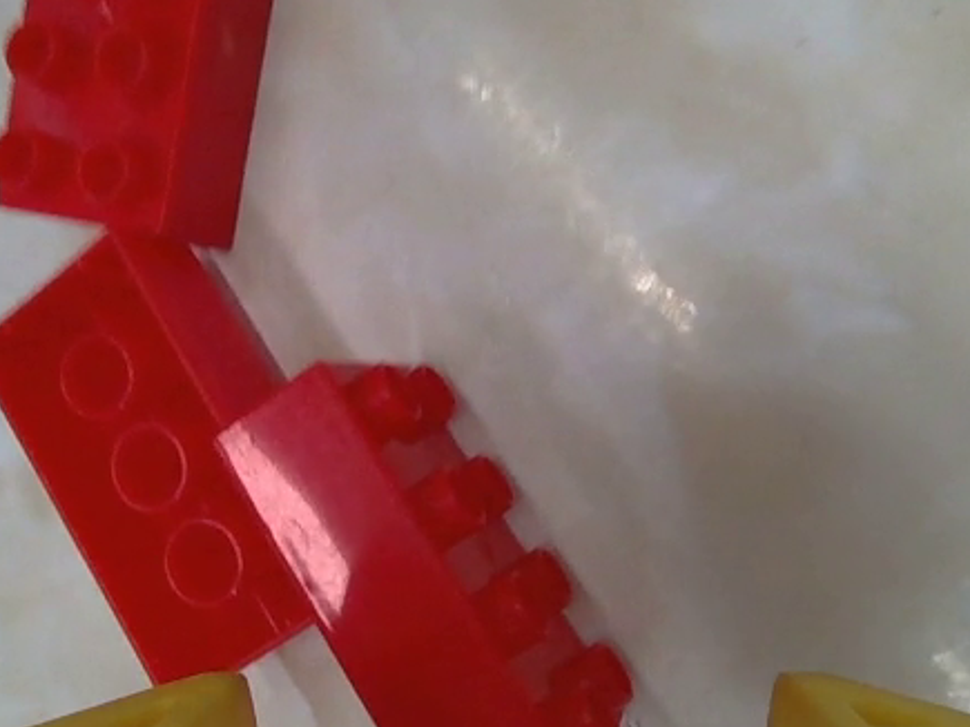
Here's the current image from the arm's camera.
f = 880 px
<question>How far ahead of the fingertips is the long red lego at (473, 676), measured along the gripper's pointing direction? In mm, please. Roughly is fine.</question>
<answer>about 11 mm</answer>
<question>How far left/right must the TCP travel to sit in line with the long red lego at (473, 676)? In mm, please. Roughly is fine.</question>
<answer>left by 5 mm</answer>
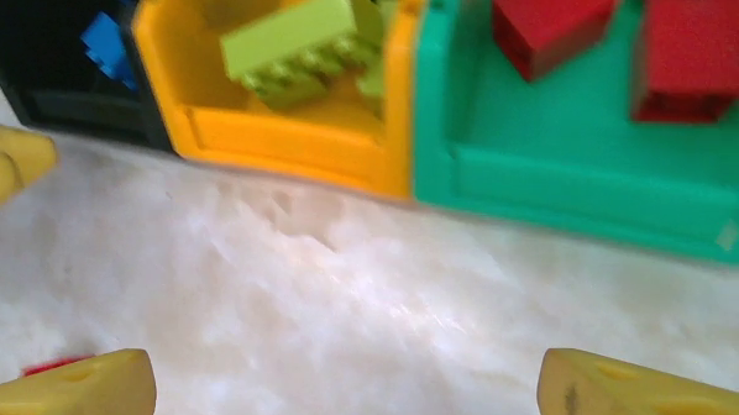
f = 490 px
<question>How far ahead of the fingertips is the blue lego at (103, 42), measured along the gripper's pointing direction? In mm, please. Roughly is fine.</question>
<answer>about 195 mm</answer>
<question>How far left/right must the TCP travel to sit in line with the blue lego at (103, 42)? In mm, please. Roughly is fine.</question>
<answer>left by 126 mm</answer>
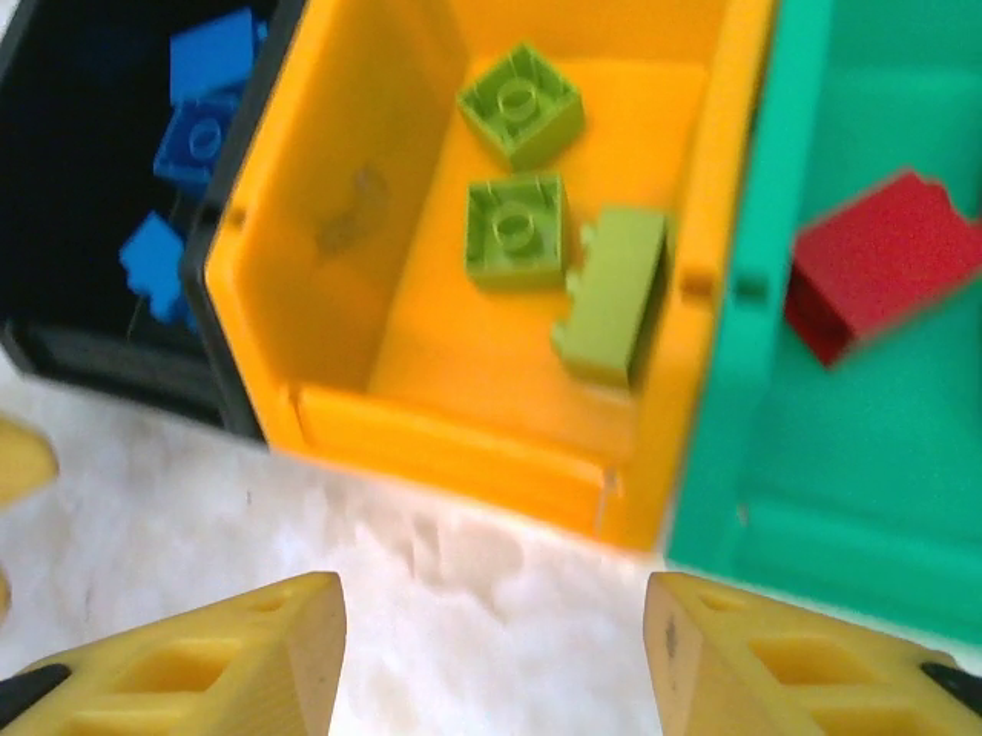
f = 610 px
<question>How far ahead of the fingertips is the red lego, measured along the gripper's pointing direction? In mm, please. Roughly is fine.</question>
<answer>about 77 mm</answer>
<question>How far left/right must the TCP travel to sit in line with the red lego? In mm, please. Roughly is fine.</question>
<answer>right by 100 mm</answer>
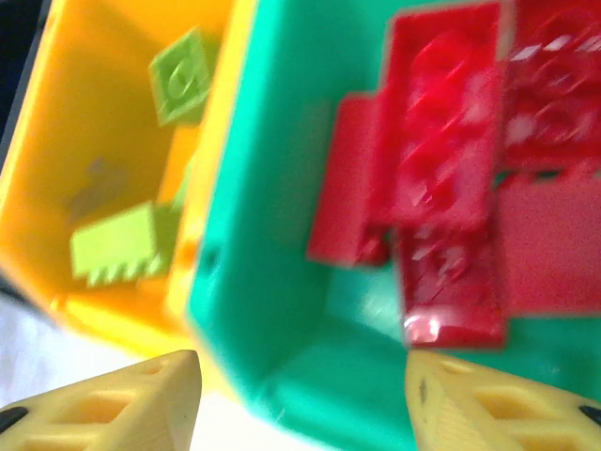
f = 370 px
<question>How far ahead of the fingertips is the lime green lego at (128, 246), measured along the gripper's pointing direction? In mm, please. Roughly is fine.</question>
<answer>about 55 mm</answer>
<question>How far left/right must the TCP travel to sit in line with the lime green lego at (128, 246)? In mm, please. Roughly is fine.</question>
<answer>left by 66 mm</answer>
